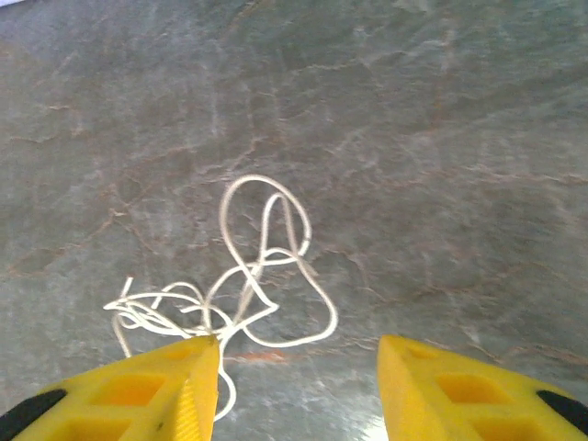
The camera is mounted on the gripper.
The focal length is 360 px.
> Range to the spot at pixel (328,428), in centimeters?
14.3 cm
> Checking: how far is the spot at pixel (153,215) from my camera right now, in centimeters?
19.5 cm
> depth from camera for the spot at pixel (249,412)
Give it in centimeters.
16.0 cm
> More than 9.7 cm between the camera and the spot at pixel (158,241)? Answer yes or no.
yes
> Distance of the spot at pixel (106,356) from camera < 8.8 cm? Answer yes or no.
no
